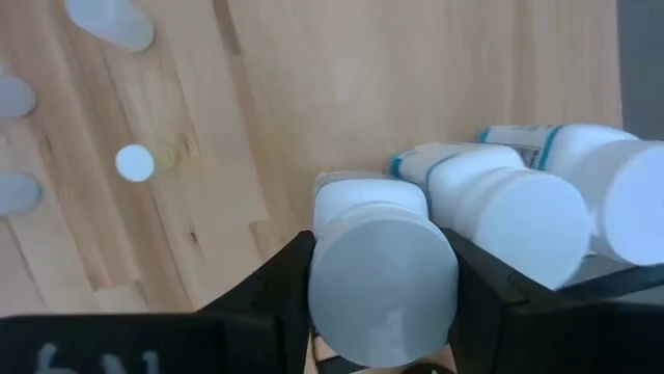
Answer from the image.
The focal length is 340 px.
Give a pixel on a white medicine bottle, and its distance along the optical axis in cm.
(383, 272), 8.3 cm
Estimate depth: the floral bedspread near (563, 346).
floral bedspread not visible
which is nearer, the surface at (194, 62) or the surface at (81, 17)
the surface at (81, 17)
